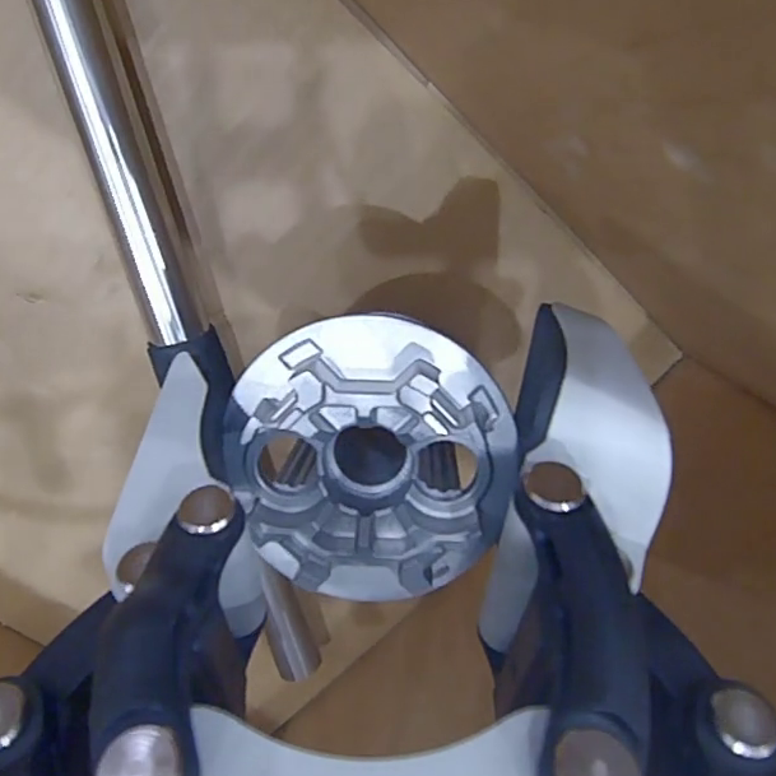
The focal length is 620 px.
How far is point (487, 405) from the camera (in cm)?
10.1
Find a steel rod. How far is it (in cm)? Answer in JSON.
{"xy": [103, 87], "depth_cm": 13.5}
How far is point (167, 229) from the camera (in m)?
0.146
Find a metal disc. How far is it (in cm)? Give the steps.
Position in the image: (365, 469)
Edges: (371, 314), (371, 600)
Apparent span = 600 - 314 = 286 px
Physical span: about 5.1 cm
Distance from the camera = focal length * physical span / apparent span = 620 * 5.1 / 286 = 11.1 cm
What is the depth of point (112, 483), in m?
0.187
